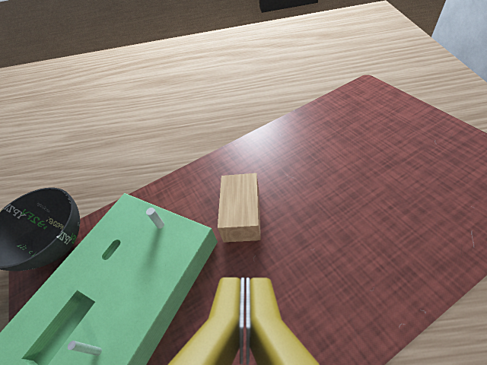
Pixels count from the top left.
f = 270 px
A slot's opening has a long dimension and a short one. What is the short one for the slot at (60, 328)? ~0.023 metres.
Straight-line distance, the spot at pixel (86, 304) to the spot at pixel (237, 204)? ~0.160 metres.
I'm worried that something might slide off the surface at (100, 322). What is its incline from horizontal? ~0 deg.
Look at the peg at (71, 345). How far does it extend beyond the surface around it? ~0.032 metres.
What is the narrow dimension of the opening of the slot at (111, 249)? ~0.009 metres.
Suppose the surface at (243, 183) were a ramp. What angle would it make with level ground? ~0 deg.
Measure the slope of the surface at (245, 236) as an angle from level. ~90 deg.
